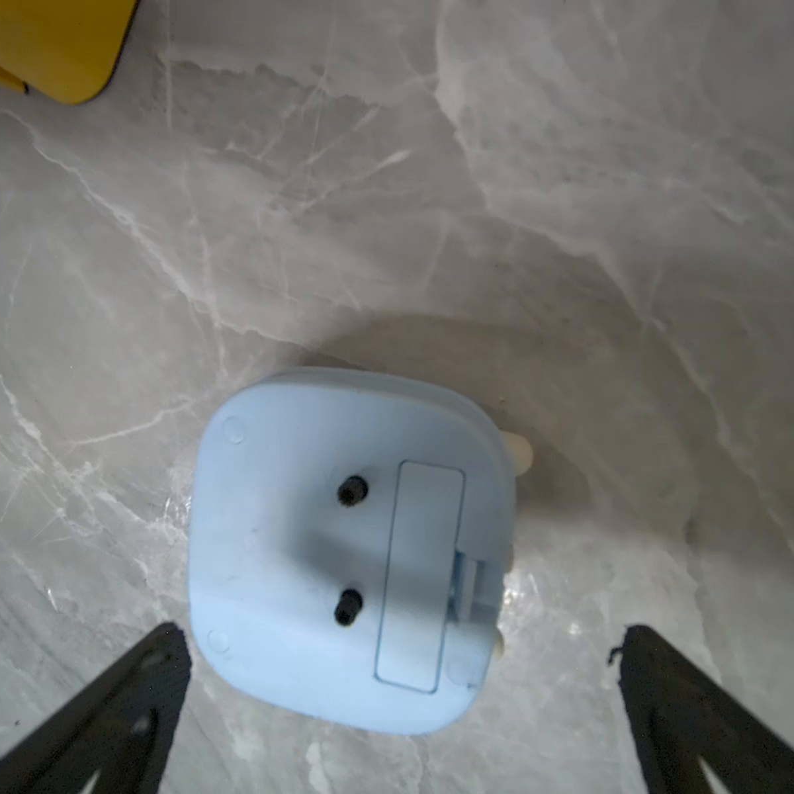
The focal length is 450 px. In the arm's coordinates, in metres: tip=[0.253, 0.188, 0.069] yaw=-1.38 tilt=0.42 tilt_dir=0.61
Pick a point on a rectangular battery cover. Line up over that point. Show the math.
Rectangular battery cover: at (431, 486)
Going straight down, the gripper lands at: (418, 597)
Offset right in the image ≈ 0.003 m
Offset up in the image ≈ 0.028 m
Image right, in the arm's axes = (cos(yaw), sin(yaw)) = (cos(-1.38), sin(-1.38)) = (0.190, -0.982)
Image up, in the arm's axes = (-sin(yaw), cos(yaw)) = (0.982, 0.190)
Move = offset right × image right + offset up × image up = 0.003 × (0.190, -0.982) + 0.028 × (0.982, 0.190) = (0.028, 0.002) m
Goal = tip + move = (0.253, 0.188) + (0.028, 0.002) = (0.281, 0.190) m
Distance to move = √(0.028² + 0.002²) = 0.028 m
Already lined up (within 0.02 m)? 0.028 ≥ 0.02, so no
